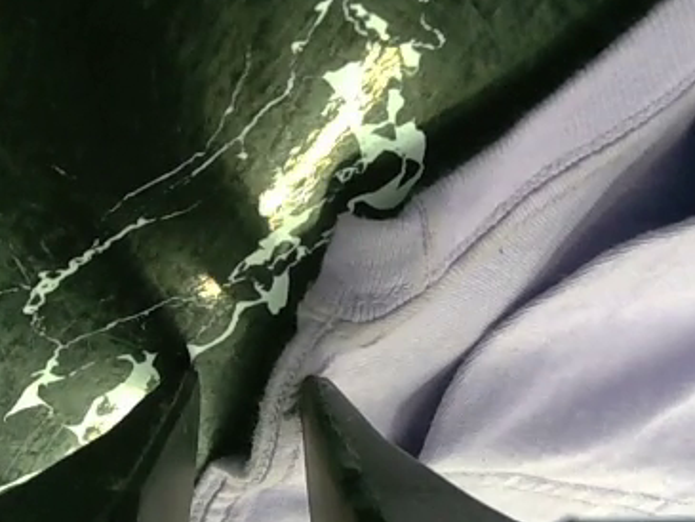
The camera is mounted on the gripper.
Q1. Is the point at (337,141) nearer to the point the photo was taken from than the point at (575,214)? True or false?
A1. true

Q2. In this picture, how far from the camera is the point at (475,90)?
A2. around 0.126 m

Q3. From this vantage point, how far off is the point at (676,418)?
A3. around 0.184 m

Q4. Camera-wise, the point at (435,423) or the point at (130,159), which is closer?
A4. the point at (130,159)

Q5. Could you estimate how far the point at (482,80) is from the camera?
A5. around 0.125 m

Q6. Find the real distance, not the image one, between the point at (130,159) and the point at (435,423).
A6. around 0.093 m

